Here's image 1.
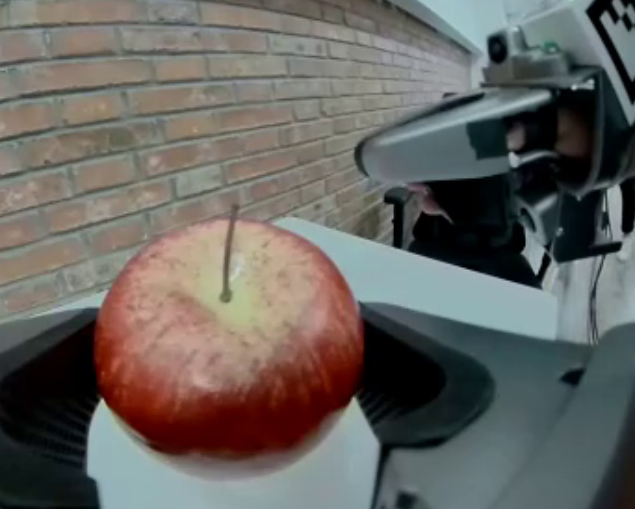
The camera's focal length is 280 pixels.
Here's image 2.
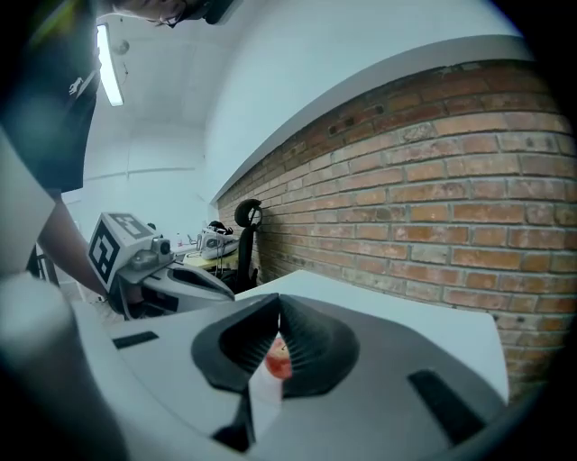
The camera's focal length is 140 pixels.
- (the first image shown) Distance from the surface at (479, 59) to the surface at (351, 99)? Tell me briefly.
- Somewhere around 2500 mm.
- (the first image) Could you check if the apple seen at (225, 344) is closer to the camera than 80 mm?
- yes
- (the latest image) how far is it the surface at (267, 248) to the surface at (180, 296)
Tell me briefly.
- Somewhere around 864 mm.
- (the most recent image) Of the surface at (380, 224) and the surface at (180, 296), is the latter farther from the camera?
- no
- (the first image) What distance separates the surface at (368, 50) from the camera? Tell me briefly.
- The depth is 865 mm.
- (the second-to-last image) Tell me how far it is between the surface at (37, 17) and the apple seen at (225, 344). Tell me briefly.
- approx 529 mm
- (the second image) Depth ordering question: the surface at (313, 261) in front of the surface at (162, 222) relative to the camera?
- yes
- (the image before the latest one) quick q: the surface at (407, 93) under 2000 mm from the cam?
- yes
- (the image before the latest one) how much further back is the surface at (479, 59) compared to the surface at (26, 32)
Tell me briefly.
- Roughly 2141 mm farther from the camera.
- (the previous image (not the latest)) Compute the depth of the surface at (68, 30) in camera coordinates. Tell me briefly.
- Depth: 219 mm.
